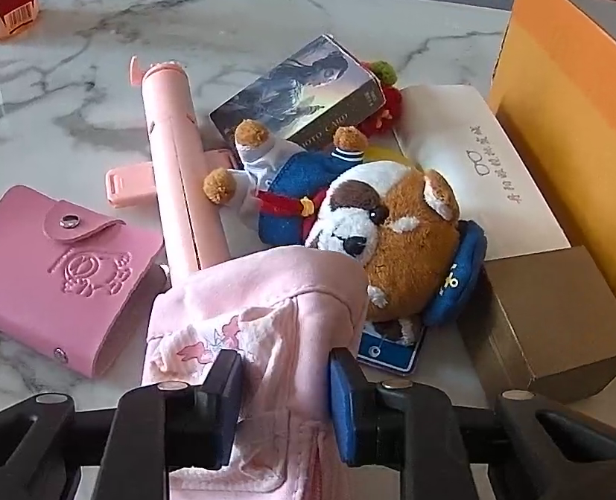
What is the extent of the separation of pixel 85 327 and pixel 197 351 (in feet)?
0.296

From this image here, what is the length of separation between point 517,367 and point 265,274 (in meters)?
0.112

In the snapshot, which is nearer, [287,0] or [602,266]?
[602,266]

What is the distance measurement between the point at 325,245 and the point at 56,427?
152mm

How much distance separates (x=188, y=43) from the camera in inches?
16.48

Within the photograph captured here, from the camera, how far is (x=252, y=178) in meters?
0.257

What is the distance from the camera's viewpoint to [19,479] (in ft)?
0.217

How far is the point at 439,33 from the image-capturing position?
46.5 cm

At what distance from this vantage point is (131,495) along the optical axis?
6.7cm

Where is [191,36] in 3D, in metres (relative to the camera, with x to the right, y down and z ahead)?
(-0.095, -0.176, 0.429)

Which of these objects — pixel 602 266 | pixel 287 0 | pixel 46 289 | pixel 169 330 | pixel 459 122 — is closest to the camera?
pixel 169 330

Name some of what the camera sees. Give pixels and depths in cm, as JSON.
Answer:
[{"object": "brown-and-white plush dog", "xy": [395, 231], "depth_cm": 21.6}, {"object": "pink snap-button wallet", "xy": [51, 279], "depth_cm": 23.1}, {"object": "pink stick-shaped gadget", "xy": [179, 164], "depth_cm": 26.4}, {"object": "soft pink fabric pouch", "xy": [249, 319], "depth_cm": 14.5}, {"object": "small gold-brown box", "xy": [558, 319], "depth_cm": 20.9}, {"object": "white marble table", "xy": [48, 89], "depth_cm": 36.9}]

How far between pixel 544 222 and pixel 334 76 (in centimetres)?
13.7

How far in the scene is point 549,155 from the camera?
0.306 metres

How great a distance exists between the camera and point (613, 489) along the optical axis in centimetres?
6.3

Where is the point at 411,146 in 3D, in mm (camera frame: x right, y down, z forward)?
(61, -60, 319)

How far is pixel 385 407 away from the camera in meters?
0.106

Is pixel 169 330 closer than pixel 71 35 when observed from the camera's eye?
Yes
